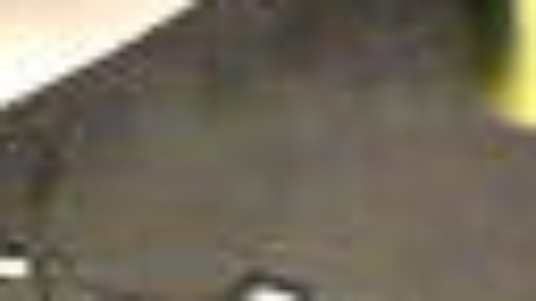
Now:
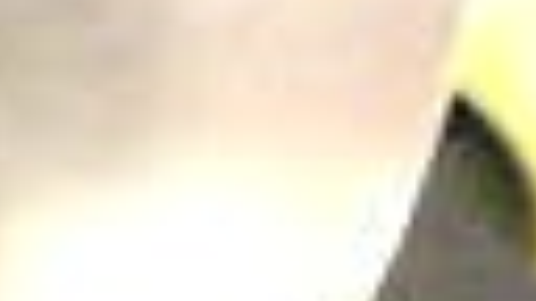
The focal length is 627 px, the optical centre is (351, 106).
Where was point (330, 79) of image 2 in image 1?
out of view
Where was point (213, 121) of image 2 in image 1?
out of view
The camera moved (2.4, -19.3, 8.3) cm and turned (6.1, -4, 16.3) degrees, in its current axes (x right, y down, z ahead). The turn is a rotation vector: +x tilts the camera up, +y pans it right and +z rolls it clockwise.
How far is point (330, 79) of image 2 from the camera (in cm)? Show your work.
In image 1: out of view, so can't triangulate
Depth ≈ 16.7 cm
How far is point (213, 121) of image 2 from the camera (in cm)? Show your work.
In image 1: out of view, so can't triangulate
Depth ≈ 15.6 cm
